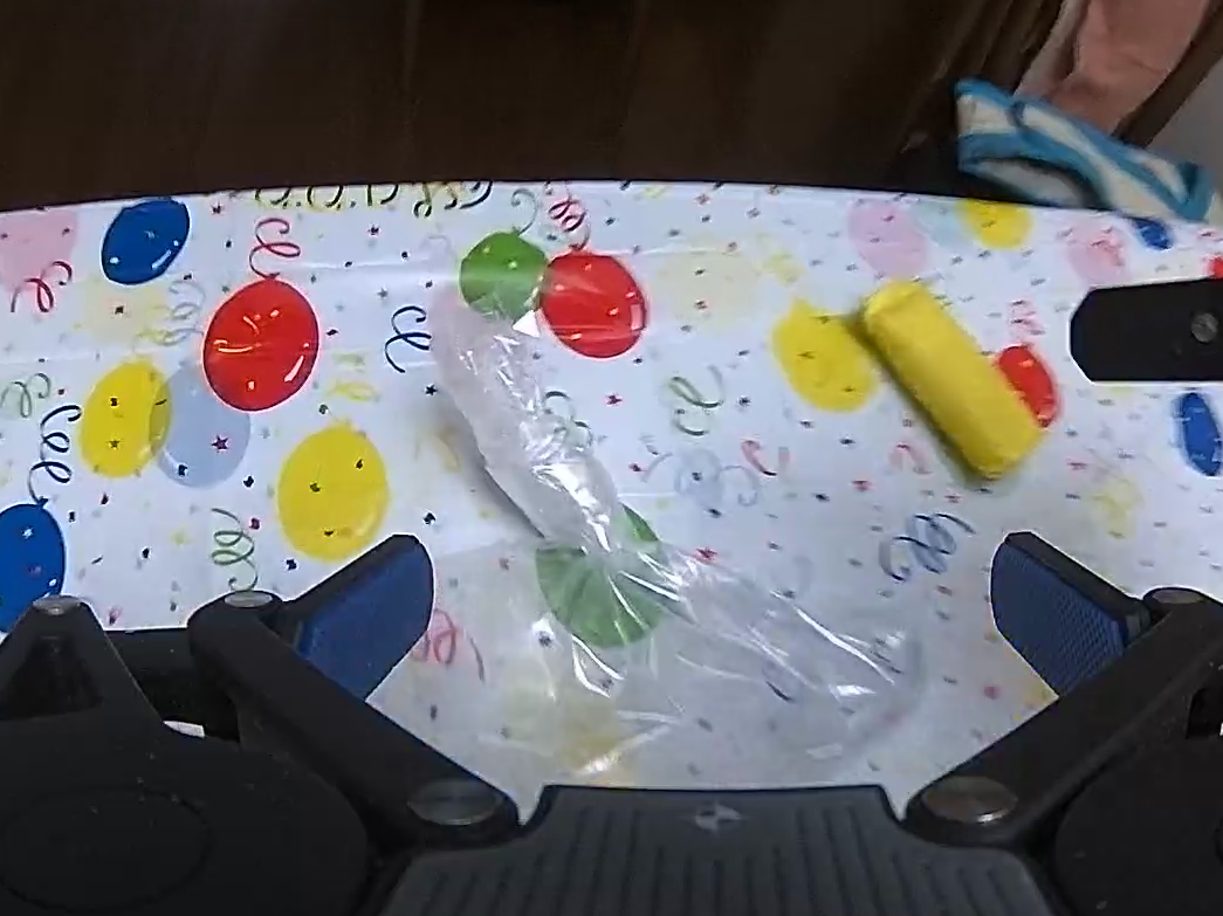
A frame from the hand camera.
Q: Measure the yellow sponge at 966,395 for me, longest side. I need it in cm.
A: Looks like 8.7 cm.
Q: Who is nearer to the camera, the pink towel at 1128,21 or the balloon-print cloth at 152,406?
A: It looks like the balloon-print cloth is nearer.
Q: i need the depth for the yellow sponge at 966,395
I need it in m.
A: That's 0.327 m.
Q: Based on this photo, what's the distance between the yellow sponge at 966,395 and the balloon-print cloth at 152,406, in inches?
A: Straight line: 11.7 in.
